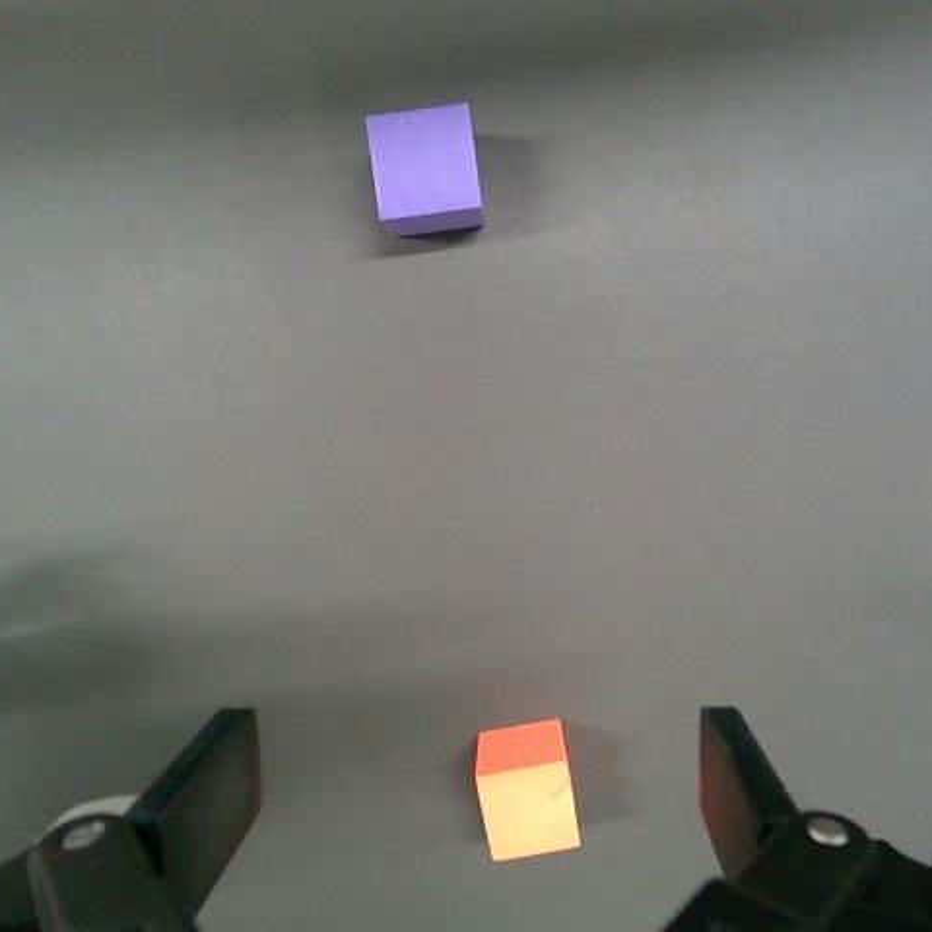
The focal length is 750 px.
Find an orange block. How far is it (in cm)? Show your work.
Pixel: (527, 789)
Edge pixels: (514, 725), (536, 855)
Size in the image = √((536 − 514)² + (855 − 725)²) = 132 px
Real size ≈ 8.6 cm
Distance from the camera = focal length × real size / size in the image = 750 × 8.6 / 132 = 48.9 cm
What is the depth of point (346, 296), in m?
0.51
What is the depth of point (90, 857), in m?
0.10
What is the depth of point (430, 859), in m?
0.57
